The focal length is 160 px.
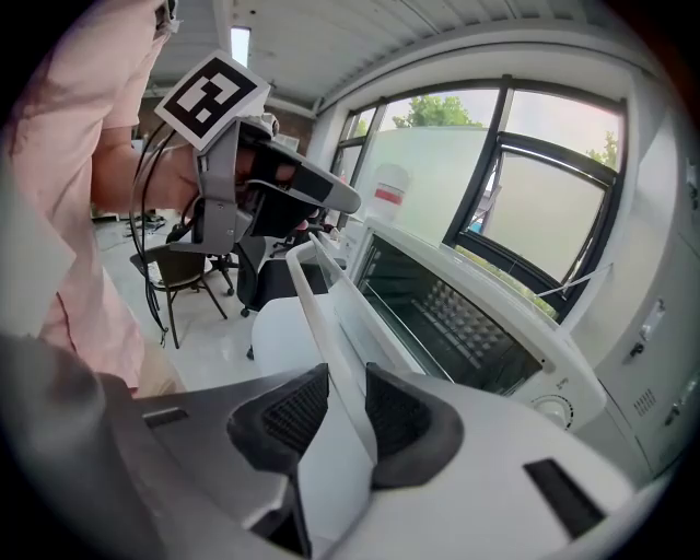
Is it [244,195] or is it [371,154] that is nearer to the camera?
[244,195]

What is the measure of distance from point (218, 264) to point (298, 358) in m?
1.54

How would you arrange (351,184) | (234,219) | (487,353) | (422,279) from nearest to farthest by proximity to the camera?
(234,219) < (487,353) < (422,279) < (351,184)

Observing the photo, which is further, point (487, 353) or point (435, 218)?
point (435, 218)

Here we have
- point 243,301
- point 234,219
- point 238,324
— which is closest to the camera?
point 234,219

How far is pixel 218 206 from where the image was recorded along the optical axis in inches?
3.94

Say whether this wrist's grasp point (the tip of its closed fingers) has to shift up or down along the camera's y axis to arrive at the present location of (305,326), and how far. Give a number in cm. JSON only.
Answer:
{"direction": "down", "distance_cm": 5.2}

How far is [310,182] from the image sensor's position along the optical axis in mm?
121

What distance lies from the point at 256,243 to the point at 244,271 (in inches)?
7.55

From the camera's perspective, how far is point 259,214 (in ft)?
0.50

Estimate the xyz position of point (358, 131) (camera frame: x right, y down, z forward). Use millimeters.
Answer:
(136, -2423, 2083)

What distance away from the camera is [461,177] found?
1.02 metres

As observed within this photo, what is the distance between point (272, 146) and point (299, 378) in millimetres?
154

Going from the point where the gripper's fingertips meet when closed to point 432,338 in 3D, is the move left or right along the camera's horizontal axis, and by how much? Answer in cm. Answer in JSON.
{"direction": "right", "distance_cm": 21.4}

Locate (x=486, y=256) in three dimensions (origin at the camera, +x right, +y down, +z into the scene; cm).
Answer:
(91.7, -18.1, 91.7)

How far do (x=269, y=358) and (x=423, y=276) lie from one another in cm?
44.5

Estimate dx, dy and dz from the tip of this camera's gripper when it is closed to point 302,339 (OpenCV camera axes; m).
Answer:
(-0.099, 0.073, 0.245)

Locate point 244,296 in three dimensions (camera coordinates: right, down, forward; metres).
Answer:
(-0.537, 0.069, 0.759)

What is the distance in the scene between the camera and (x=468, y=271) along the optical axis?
15.8cm

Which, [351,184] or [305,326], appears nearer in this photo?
[305,326]

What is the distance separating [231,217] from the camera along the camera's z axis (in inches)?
4.37

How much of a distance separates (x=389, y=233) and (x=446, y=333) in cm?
31.5

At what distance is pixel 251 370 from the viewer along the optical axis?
0.81 metres

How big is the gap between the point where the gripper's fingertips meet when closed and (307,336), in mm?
281

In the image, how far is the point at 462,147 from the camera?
0.96 metres

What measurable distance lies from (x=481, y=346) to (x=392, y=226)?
35.2 centimetres

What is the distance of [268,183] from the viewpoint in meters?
0.11
